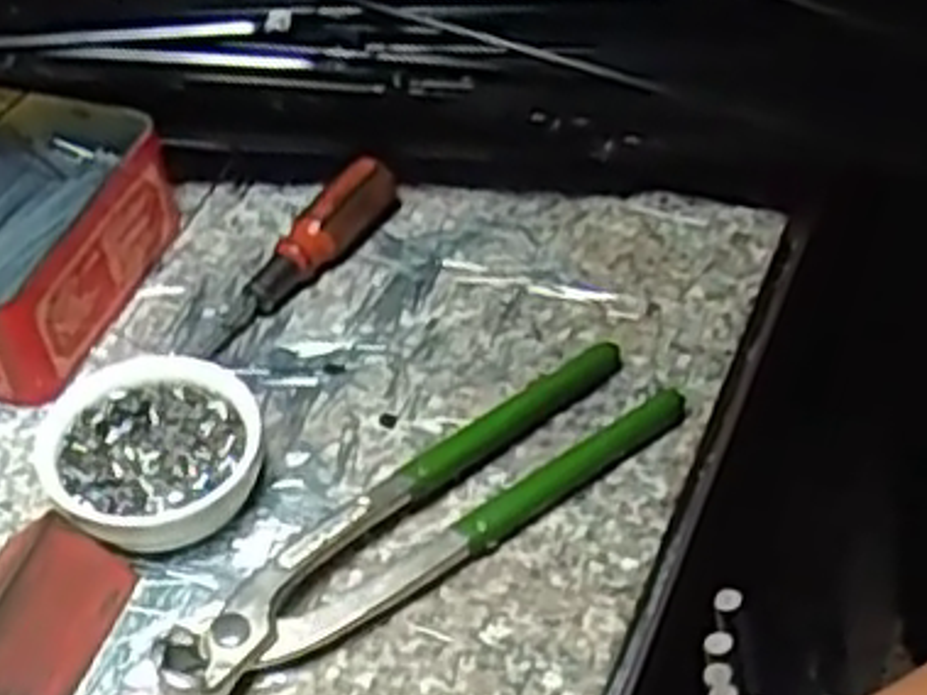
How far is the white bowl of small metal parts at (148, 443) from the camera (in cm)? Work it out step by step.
Endpoints: (33, 454), (261, 454)
Physical size ≈ 7.6 cm
Apparent size = 261 − 33 = 228 px
Focal length ≈ 1380 px
Distance = focal length × physical size / apparent size = 1380 × 7.6 / 228 = 46.0 cm
